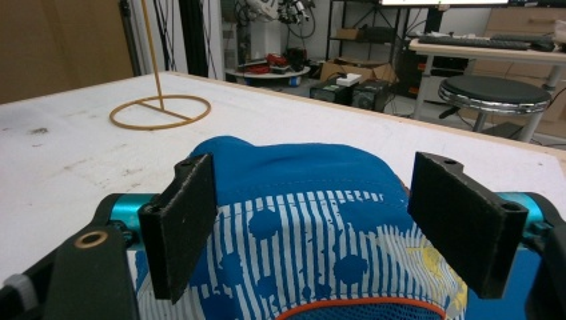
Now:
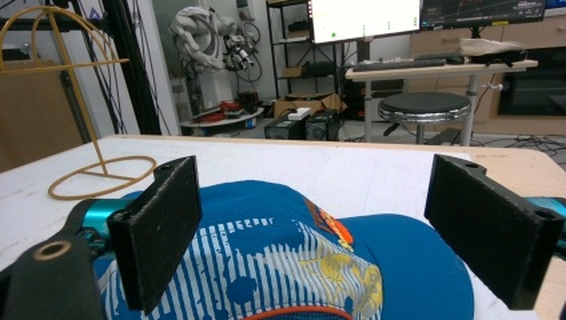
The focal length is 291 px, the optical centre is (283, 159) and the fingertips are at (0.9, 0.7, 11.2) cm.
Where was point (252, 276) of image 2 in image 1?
[364, 256]
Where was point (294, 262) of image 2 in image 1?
[402, 248]
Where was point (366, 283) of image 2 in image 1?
[458, 282]
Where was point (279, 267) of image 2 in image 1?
[391, 251]
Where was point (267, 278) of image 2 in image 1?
[379, 261]
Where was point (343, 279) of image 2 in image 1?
[442, 275]
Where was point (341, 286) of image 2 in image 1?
[442, 282]
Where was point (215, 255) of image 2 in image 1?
[326, 225]
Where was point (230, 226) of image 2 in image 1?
[340, 195]
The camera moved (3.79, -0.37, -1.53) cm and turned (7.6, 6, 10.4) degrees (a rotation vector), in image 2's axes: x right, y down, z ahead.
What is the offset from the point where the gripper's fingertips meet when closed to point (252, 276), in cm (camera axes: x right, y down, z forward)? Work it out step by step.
In image 1: (364, 256)
Lens distortion: small
Without the rotation = (364, 256) rotated by (-7.6, -6, -10.4) degrees = (355, 283)
Parallax in x = 355 - 252 = 103 px
Pixels from centre = 355 - 283 = 72 px
Depth = (focal length * move right - pixels from centre * move ahead) / parallax = (291 * 3.79 - 72 * (-1.53)) / 103 = (1102.89 - (-110.16)) / 103 = 1213.05 / 103 = 11.8 cm
Right of the camera = (x - centre x) * depth / focal length = (252 - 283) * 11.8 / 291 = -1.3 cm
Down from the camera = (y - centre y) * depth / focal length = (276 - 159) * 11.8 / 291 = 4.7 cm
From the fingertips = (right, down, depth) - fingertips = (-1.3, 4.7, 11.8) - (0.9, 0.7, 11.2) = (-2.2, 4.0, 0.6) cm
Between the fingers? no
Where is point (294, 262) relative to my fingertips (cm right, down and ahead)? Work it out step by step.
In image 1: (402, 248)
Lens distortion: small
Without the rotation = (402, 248) rotated by (-7.6, -6, -10.4) degrees = (390, 267)
Parallax in x = 390 - 294 = 96 px
Pixels from centre = 390 - 283 = 107 px
Depth = (focal length * move right - pixels from centre * move ahead) / parallax = (291 * 3.79 - 107 * (-1.53)) / 96 = (1102.89 - (-163.71)) / 96 = 1266.6 / 96 = 13.2 cm
Right of the camera = (x - centre x) * depth / focal length = (294 - 283) * 13.2 / 291 = 0.5 cm
Down from the camera = (y - centre y) * depth / focal length = (262 - 159) * 13.2 / 291 = 4.7 cm
From the fingertips = (right, down, depth) - fingertips = (0.5, 4.7, 13.2) - (0.9, 0.7, 11.2) = (-0.4, 4.0, 2.0) cm
Between the fingers? no
